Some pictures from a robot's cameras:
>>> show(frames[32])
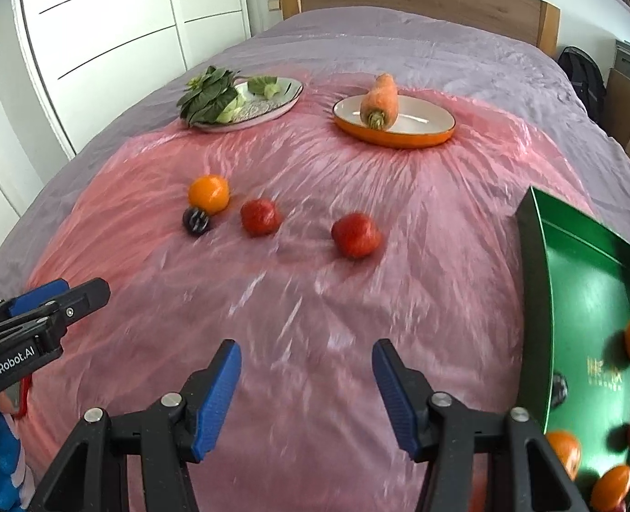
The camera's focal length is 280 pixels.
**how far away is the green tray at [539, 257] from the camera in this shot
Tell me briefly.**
Close to 6.4 inches.

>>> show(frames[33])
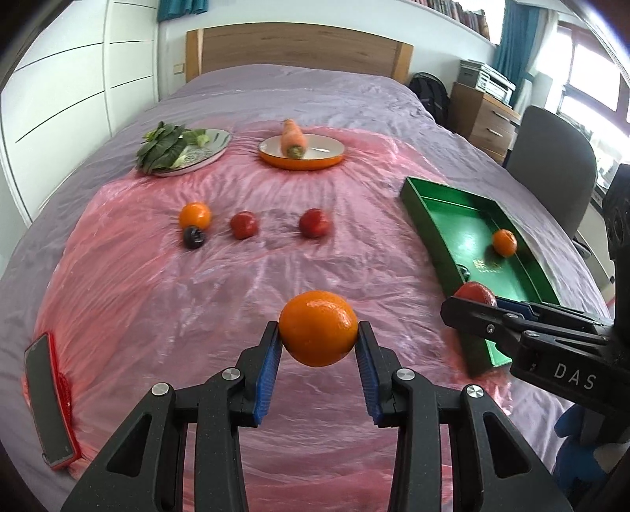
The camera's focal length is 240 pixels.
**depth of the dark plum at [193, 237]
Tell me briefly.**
9.5 inches from the camera.

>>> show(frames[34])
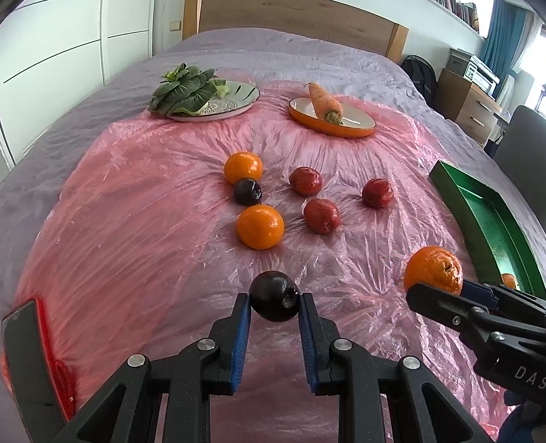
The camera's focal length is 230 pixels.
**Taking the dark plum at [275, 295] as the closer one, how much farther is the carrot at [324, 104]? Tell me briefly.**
9.9 inches behind.

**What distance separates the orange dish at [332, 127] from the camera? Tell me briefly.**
13.8 inches, roughly.

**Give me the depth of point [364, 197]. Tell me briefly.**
Close to 9.4 inches.

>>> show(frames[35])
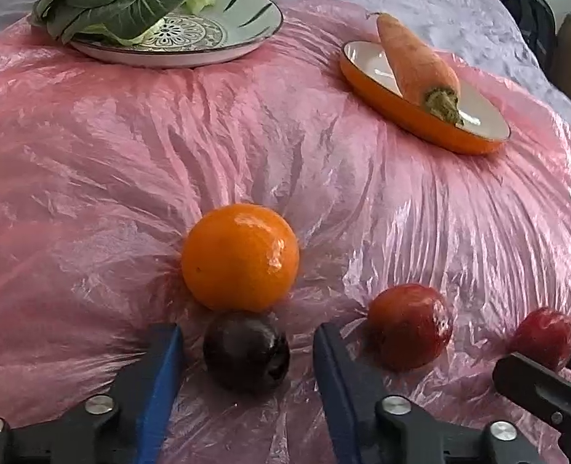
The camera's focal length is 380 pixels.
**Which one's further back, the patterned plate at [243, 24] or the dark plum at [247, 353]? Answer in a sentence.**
The patterned plate lies farther out.

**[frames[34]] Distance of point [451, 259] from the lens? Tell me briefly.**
Roughly 4.5 inches.

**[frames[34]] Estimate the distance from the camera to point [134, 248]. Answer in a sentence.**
I'd say 6.4 inches.

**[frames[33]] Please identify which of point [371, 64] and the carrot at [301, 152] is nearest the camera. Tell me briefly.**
Should be the carrot at [301, 152].

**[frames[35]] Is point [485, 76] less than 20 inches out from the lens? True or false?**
true

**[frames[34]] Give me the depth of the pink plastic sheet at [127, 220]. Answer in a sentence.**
Its depth is about 6.9 inches.

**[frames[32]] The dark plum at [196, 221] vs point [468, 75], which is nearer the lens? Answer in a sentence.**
It's the dark plum at [196, 221].

